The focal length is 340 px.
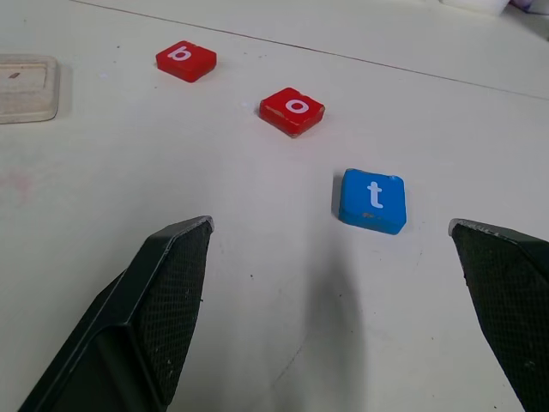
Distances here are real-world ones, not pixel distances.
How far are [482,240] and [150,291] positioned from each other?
0.259 ft

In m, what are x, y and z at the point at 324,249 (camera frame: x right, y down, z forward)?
(0.025, 0.020, 0.153)

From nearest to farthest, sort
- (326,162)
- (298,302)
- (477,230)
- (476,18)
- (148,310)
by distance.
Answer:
1. (148,310)
2. (477,230)
3. (298,302)
4. (326,162)
5. (476,18)

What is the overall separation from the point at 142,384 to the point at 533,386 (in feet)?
0.254

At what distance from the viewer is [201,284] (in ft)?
0.316

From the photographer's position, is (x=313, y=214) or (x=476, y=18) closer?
(x=313, y=214)

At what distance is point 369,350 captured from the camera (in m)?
0.125

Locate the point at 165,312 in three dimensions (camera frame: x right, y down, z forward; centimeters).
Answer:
(-2.1, 2.2, 6.8)

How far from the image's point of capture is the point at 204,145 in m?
0.187

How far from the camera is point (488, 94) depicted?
0.279 meters

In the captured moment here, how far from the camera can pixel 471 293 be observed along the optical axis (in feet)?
0.307

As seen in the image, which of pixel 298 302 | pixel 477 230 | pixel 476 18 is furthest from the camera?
pixel 476 18

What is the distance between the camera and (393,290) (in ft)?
0.470

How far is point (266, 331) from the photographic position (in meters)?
0.125

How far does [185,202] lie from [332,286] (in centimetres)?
7.6

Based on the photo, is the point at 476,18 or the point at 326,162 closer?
the point at 326,162

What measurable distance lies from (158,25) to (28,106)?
0.433ft

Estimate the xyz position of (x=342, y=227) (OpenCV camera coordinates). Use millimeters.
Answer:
(35, 11, 162)

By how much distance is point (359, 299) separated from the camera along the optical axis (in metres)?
0.139

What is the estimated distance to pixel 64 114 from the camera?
0.190m

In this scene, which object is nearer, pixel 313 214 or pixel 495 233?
pixel 495 233

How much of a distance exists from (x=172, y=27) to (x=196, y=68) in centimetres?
8.1

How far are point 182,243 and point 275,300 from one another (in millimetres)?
66
